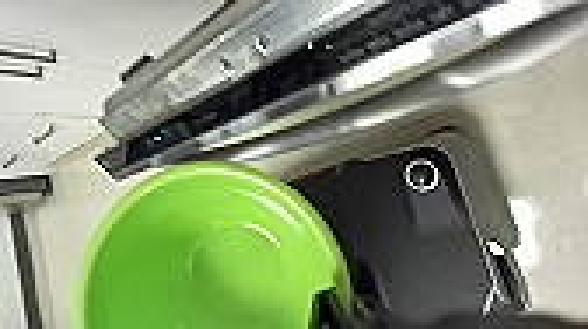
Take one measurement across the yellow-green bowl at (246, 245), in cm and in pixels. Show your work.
Actual span ≈ 15.6 cm
Edges: (89, 245), (337, 245)
Span in pixels = 337 − 89 = 248 px
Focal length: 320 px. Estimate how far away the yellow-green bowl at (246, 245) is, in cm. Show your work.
Depth = focal length × actual span ÷ span in pixels = 320 × 15.6 ÷ 248 = 20.1 cm
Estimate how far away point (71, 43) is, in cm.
84.3
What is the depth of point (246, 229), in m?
0.21
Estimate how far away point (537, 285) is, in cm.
69.7
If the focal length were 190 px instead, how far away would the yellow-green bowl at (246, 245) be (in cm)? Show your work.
Depth = focal length × actual span ÷ span in pixels = 190 × 15.6 ÷ 248 = 12.0 cm
